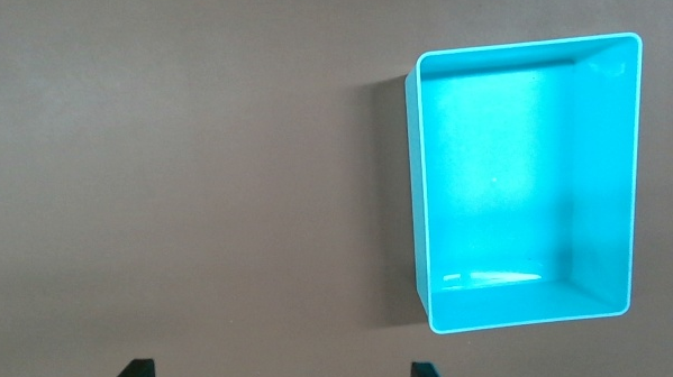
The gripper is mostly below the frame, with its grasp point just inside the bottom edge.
- Tell me whether the bin @ column 417, row 200 is left or right of the end effector. Format: JSON
- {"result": "right"}
- what's the forward distance to the bin @ column 417, row 200 from the fingertips along the gripper's pointing direction
In meters, please. Format: JSON
- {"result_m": 0.386}
